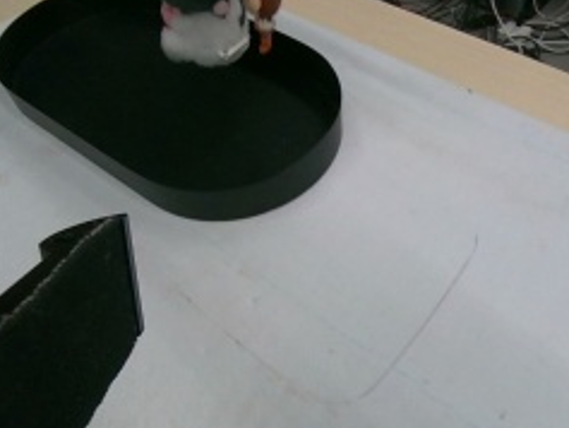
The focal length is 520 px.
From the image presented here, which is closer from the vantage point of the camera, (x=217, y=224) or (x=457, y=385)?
(x=457, y=385)

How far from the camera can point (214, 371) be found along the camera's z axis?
26.8 centimetres

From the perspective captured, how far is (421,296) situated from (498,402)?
2.54 inches

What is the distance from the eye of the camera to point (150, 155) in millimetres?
366

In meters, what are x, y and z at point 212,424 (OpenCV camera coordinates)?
(-0.034, 0.100, 0.252)

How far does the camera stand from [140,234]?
0.329 meters

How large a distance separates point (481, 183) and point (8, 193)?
1.018 ft

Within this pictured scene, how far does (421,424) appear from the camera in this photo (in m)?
0.238

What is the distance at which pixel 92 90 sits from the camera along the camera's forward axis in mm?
419

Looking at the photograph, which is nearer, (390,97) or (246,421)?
(246,421)

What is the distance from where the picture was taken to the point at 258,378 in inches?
10.32

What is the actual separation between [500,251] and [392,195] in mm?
72

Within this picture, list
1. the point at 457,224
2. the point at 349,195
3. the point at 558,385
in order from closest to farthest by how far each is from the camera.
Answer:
the point at 558,385, the point at 457,224, the point at 349,195

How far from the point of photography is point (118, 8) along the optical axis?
475mm

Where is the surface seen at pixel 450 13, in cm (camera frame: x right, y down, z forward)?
(47.7, -57.7, 146.1)

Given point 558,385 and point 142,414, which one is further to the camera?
point 142,414

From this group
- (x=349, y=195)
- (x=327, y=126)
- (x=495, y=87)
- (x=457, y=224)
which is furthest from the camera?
(x=495, y=87)

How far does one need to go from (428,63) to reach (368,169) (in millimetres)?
142

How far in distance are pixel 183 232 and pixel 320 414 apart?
0.455ft

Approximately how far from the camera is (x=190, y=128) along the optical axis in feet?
1.237

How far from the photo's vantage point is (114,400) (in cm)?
26.6

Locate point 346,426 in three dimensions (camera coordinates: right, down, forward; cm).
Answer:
(2.9, 9.9, 24.2)

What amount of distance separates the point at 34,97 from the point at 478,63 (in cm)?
35.4
